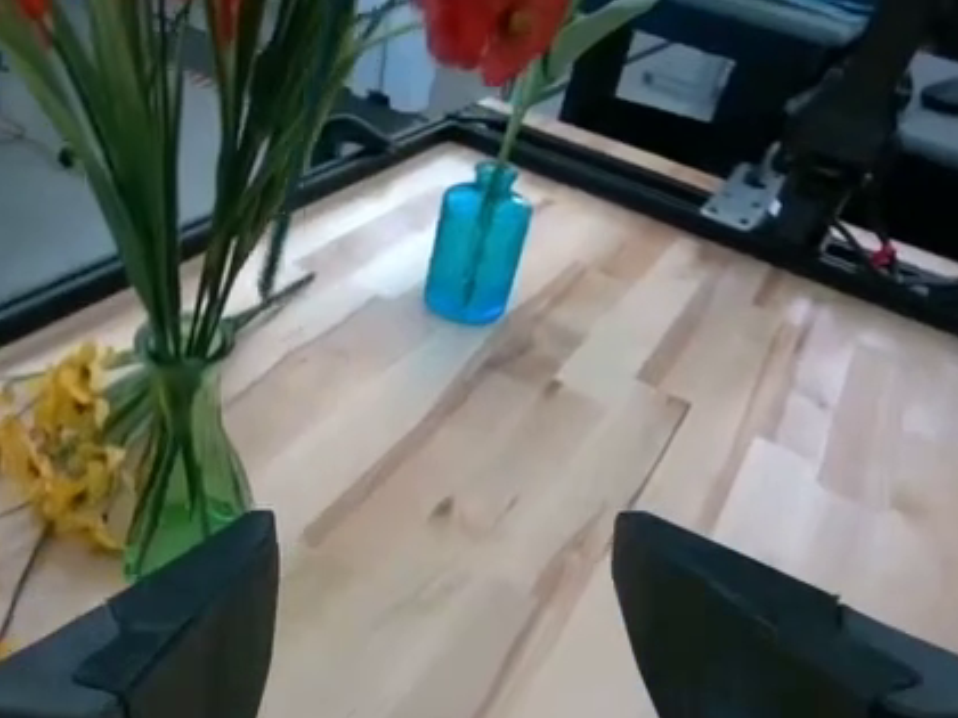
the small blue vase real width - 2.4 in
closer to viewer the small blue vase vs the stem at pixel (23, 577) - The stem
length estimate for the small blue vase - 4.5 in
